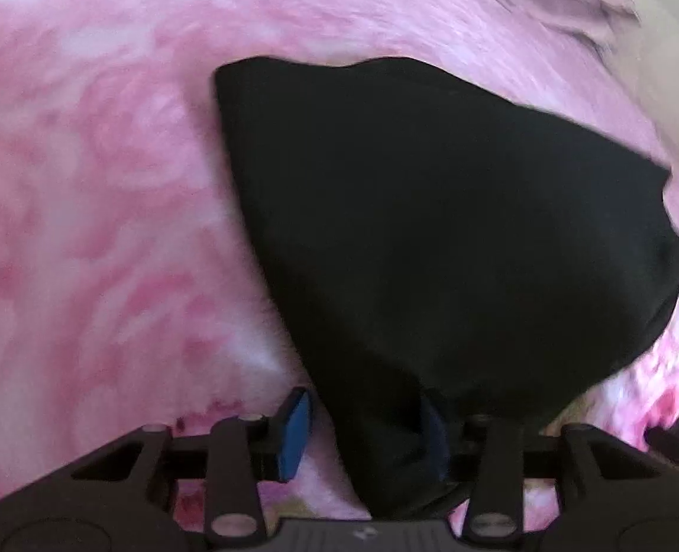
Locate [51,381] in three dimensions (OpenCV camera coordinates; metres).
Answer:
(-0.097, 0.034, 0.121)

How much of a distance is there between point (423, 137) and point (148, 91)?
6.00 inches

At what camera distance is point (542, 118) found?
301 mm

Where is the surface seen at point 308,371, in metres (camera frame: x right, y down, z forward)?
(-0.012, 0.035, 0.161)

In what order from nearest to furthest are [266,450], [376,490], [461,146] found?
[266,450]
[376,490]
[461,146]

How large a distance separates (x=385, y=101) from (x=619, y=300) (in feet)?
0.650

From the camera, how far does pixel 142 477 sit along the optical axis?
72 mm

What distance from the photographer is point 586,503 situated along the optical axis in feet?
0.188

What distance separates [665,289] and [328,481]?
0.340 meters

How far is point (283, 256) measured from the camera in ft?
0.575

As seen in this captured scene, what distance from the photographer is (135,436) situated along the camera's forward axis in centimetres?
8.8

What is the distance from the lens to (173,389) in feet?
0.461

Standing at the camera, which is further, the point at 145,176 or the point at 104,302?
the point at 145,176

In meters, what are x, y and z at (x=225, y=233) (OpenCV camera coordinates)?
(-0.048, -0.018, 0.182)

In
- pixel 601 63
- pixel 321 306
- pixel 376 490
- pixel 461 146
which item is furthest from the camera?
pixel 601 63

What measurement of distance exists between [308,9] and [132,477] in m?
0.399

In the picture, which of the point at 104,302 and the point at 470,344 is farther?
the point at 470,344

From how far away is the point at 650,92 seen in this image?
0.817 meters

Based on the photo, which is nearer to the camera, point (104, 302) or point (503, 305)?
point (104, 302)

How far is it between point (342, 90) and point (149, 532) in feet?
0.690

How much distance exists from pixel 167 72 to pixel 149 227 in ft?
0.384

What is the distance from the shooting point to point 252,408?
0.150 metres

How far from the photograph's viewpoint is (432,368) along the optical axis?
173mm
